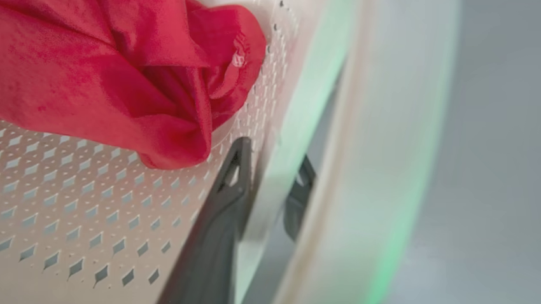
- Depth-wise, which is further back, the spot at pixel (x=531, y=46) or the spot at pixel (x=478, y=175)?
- the spot at pixel (x=478, y=175)
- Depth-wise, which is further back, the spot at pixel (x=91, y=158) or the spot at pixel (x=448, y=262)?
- the spot at pixel (x=448, y=262)
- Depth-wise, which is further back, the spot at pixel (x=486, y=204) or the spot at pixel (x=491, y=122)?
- the spot at pixel (x=486, y=204)
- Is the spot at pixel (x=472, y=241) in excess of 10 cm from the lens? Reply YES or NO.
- YES
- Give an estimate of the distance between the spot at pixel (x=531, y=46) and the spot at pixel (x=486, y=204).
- 11.6 cm
